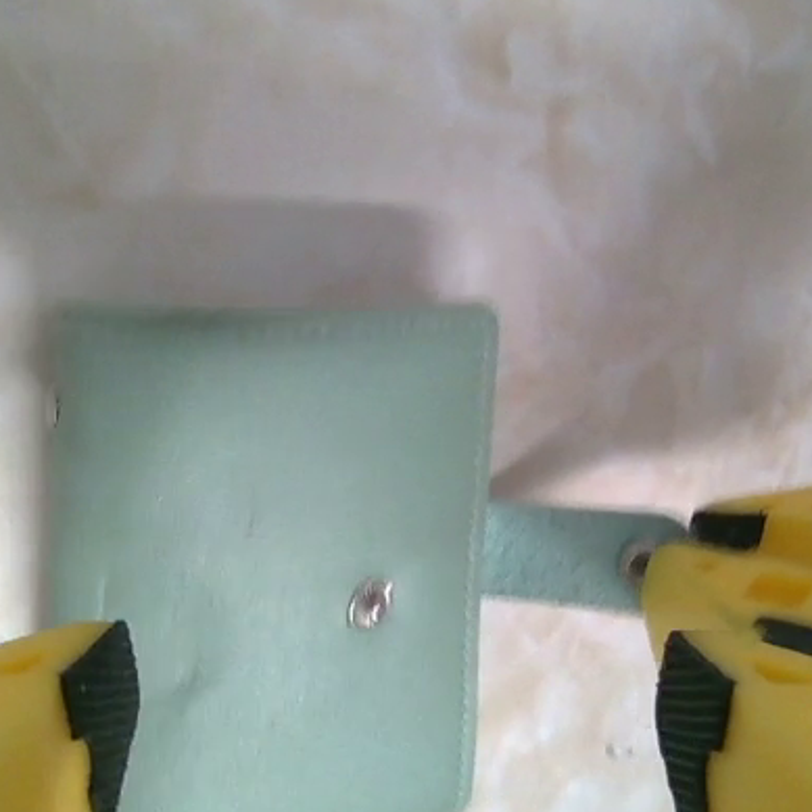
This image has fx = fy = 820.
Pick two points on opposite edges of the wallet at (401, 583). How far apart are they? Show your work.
Real span ≈ 11.0 cm
Edges: (46, 585), (627, 582)
Span in pixels = √((627 − 46)² + (585 − 582)²) = 581 px
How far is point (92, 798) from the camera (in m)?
0.089
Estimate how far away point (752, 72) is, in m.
0.207
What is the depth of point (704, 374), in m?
0.218
